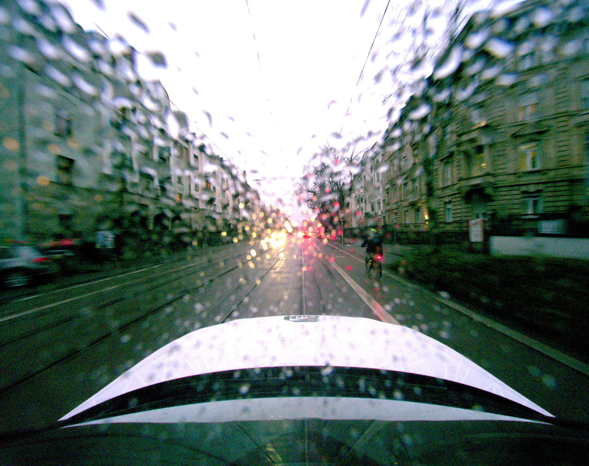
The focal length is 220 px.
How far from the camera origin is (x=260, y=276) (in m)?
7.80

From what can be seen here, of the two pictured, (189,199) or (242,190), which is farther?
(242,190)

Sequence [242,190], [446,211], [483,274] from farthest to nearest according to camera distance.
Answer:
[242,190] → [446,211] → [483,274]

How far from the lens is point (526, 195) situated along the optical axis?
57.7 feet

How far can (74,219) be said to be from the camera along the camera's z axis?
16818 mm

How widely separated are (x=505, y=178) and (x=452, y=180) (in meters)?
4.05

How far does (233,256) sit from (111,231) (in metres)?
7.24

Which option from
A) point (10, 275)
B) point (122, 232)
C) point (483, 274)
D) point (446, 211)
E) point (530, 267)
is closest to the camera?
point (530, 267)

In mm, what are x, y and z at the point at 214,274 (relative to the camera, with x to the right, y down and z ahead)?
(-3186, 1615, 8328)

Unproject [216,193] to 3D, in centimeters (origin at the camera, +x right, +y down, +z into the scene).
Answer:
(-1660, -754, 4461)

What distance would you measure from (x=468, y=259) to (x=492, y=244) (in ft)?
18.7

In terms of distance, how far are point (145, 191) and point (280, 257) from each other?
1992 cm

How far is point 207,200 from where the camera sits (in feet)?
126

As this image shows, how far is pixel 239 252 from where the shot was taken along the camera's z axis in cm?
1741

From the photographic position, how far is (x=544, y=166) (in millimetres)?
16565

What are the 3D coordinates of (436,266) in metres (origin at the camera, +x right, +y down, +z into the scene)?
(4.42, 1.09, 7.07)

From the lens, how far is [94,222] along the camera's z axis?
59.7 ft

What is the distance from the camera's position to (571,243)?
724 cm

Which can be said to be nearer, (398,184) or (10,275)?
(10,275)

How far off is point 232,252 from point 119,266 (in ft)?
25.2

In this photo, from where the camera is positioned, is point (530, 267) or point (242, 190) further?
point (242, 190)

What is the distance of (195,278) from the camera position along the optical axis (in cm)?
777

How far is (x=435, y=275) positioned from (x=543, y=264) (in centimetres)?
249
